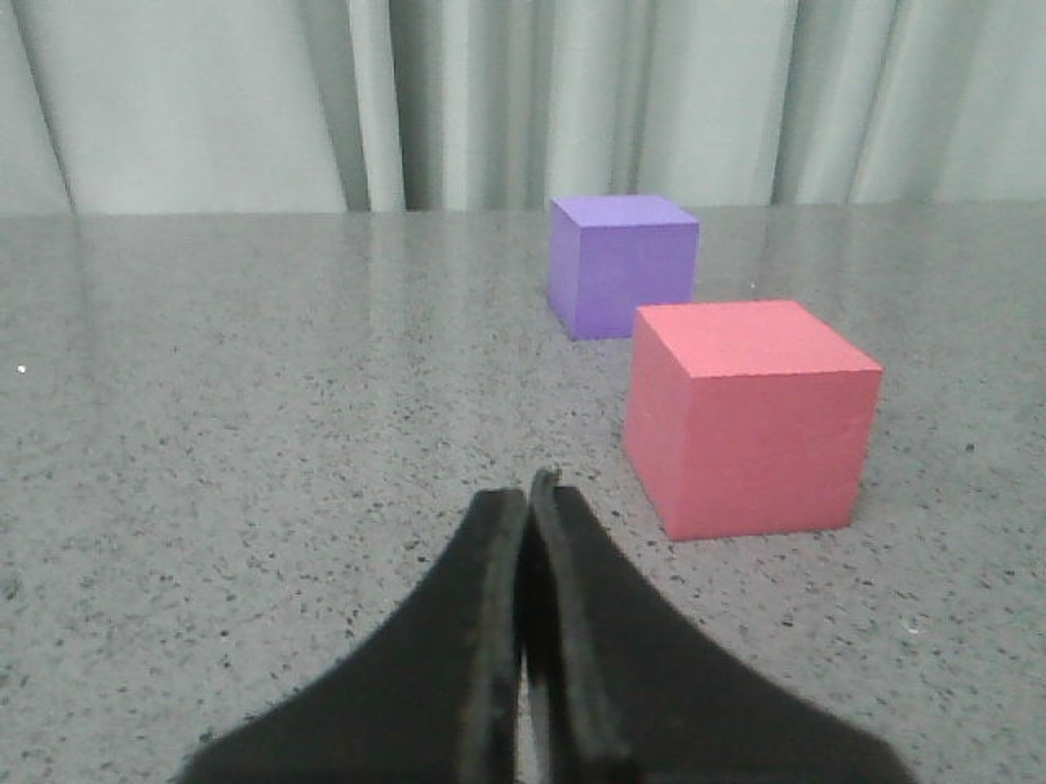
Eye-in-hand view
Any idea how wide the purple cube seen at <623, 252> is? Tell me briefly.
I'd estimate 3.1 inches.
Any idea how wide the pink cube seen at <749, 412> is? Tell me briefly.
I'd estimate 3.3 inches.
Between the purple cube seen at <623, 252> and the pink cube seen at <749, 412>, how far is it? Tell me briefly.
Approximately 6.4 inches.
